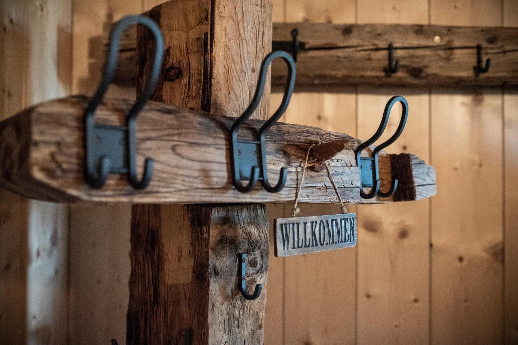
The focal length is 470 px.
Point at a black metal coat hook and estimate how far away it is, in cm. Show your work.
Pixel: (118, 138)
Opposite edges: (101, 186), (137, 15)
Span in the image = √((137 - 101)² + (186 - 15)²) = 175 px
Physical span ≈ 17.1 cm
Depth = focal length × physical span / span in the image = 470 × 17.1 / 175 = 45.9 cm
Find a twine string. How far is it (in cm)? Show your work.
Pixel: (300, 185)
Opposite edges: (293, 216), (311, 144)
Span in the image = √((311 - 293)² + (216 - 144)²) = 74 px
Physical span ≈ 9.5 cm
Depth = focal length × physical span / span in the image = 470 × 9.5 / 74 = 60.3 cm
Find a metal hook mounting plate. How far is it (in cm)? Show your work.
Pixel: (108, 147)
Opposite edges: (102, 125), (115, 173)
Span in the image = √((115 - 102)² + (173 - 125)²) = 50 px
Physical span ≈ 5.0 cm
Depth = focal length × physical span / span in the image = 470 × 5.0 / 50 = 47.0 cm
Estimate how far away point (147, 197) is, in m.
0.493
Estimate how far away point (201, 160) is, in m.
0.529
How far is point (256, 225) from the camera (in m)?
0.672
